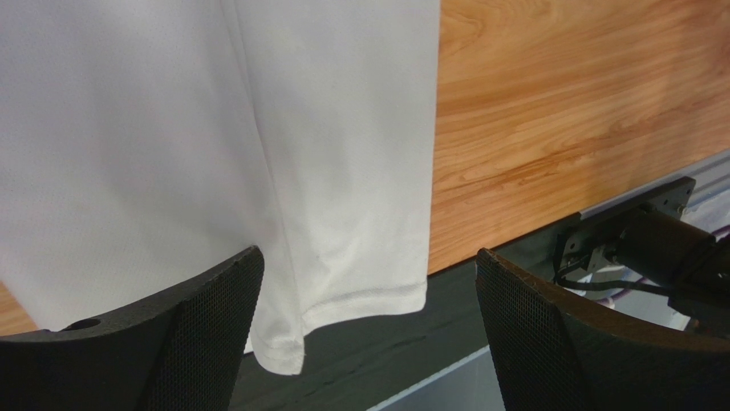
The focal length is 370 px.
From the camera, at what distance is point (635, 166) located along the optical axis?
34.5 centimetres

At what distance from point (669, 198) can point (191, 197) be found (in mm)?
453

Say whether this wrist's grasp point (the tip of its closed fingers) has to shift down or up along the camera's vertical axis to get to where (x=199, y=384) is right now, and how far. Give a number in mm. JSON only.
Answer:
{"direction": "down", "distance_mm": 26}

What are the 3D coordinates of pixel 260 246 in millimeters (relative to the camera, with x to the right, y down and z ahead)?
(-60, 20, 202)

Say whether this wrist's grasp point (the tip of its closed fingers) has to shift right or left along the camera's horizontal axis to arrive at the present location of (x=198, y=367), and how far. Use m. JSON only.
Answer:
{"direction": "left", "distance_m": 0.043}

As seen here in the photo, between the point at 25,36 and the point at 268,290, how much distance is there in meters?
0.145

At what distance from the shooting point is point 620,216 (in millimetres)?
350

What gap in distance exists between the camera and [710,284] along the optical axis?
0.289 metres

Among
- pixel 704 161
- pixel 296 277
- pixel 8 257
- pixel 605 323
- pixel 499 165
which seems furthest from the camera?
pixel 704 161

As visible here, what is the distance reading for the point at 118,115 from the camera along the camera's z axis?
0.479 ft

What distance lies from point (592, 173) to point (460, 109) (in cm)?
17.0

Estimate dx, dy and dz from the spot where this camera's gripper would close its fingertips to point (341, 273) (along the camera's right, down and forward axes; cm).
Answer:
(-1.7, 2.2, 8.9)

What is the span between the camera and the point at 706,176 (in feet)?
1.394

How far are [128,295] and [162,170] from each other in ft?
0.224

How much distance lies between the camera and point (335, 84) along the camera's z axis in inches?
7.11

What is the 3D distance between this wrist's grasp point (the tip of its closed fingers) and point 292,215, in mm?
70

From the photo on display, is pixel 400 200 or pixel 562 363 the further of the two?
pixel 400 200

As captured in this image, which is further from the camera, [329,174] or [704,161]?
[704,161]

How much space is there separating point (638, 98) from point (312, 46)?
0.278m

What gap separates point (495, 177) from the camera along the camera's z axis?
264 millimetres

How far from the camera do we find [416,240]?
25.3 centimetres

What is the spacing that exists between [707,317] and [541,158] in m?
0.186

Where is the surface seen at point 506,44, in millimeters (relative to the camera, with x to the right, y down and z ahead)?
(80, -96, 216)

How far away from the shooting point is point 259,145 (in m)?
0.177

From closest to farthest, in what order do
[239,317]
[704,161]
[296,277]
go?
[239,317] < [296,277] < [704,161]

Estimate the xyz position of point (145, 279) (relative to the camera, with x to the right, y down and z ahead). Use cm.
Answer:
(-11.1, 3.5, 18.1)
